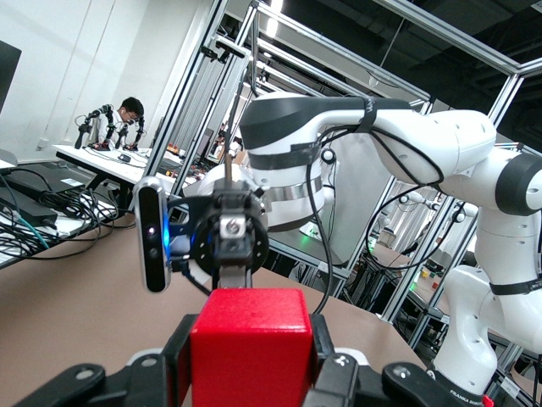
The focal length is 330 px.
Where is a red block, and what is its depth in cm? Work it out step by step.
Pixel: (251, 335)
Edges: (190, 348), (312, 348)
Span in the image = 312 - 190 = 122 px
Real span ≈ 4.9 cm
Distance from the camera = focal length · real span / span in the image = 330 · 4.9 / 122 = 13.3 cm
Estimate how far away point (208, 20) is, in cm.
116.9
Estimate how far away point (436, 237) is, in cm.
147.4
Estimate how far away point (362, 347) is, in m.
1.076
